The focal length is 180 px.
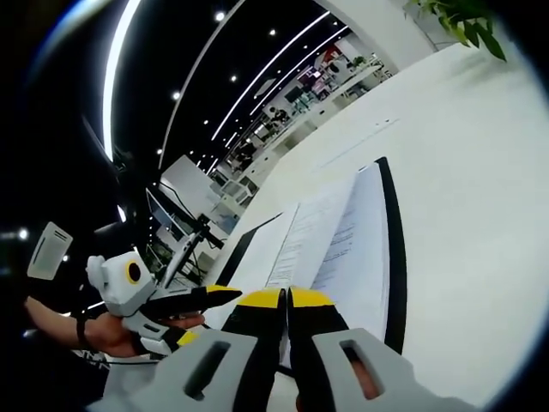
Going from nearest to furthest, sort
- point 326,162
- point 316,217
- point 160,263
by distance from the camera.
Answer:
point 316,217 < point 326,162 < point 160,263

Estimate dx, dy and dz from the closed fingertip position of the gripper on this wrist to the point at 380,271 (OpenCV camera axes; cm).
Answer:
(8.5, -0.7, 1.3)

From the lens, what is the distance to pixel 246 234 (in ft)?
1.870

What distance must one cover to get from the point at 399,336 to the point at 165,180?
5.200 metres

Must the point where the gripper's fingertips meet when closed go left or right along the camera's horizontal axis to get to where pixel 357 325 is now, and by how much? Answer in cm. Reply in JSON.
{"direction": "right", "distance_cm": 5.8}

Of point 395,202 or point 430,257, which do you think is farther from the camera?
point 395,202

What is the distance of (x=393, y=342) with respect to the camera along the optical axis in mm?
88

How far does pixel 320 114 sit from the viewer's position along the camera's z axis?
6.749 feet

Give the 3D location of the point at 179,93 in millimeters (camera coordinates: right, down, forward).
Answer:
(-1752, -2006, 2295)

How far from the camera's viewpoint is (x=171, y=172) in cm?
423.4

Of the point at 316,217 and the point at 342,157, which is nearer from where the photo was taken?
the point at 316,217

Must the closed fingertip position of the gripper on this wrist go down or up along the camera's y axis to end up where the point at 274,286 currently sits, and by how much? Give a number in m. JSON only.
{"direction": "down", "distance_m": 0.049}

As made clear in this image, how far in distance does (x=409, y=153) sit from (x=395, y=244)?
0.531 ft

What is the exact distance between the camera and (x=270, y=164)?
2.745m

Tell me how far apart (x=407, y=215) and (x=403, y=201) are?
0.077 ft

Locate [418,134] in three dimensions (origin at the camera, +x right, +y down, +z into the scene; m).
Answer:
(0.232, -0.129, 0.223)

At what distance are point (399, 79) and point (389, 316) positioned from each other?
0.858 metres

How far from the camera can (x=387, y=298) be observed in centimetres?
11.8

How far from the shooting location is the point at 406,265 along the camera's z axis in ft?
0.422

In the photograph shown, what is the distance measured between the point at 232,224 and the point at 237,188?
3.404 feet

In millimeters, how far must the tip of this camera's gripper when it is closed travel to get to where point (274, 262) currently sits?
180

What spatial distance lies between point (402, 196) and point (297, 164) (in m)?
0.560

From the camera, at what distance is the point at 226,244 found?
2.314ft

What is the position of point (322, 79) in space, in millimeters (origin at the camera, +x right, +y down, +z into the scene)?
(1114, -3560, 3920)

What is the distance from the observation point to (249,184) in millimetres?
3352

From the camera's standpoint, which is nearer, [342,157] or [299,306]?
[299,306]

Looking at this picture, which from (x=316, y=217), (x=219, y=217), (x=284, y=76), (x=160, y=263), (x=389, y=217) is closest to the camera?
(x=389, y=217)
